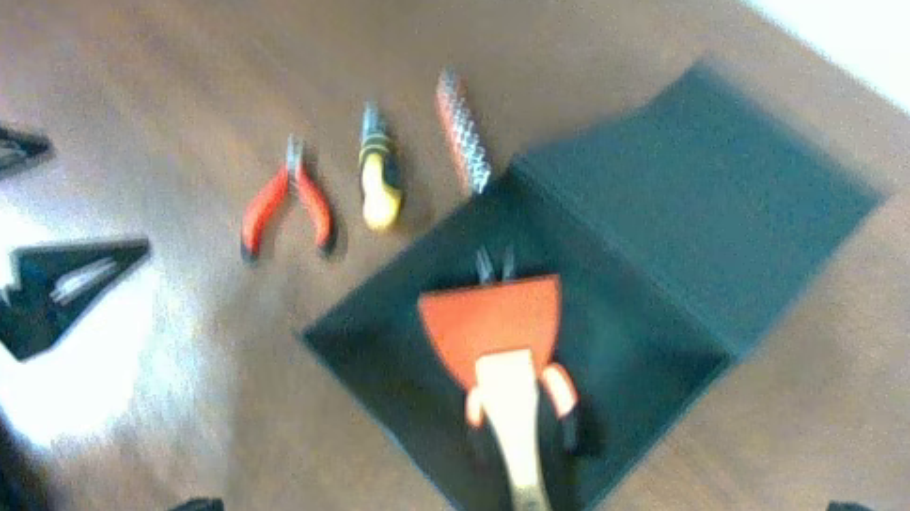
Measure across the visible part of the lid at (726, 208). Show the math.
Real size ≈ 19.9 cm
Endpoints: (616, 118), (811, 277)
Size in pixels = √((811 - 616)² + (277 - 118)²) = 252 px
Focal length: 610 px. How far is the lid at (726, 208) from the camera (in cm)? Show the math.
Depth = focal length × real size / size in pixels = 610 × 19.9 / 252 = 48.2 cm
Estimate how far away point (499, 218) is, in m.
0.447
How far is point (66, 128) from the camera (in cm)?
51.7
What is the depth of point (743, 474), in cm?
41.9
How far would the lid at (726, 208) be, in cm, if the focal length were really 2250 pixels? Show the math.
Depth = focal length × real size / size in pixels = 2250 × 19.9 / 252 = 177.7 cm
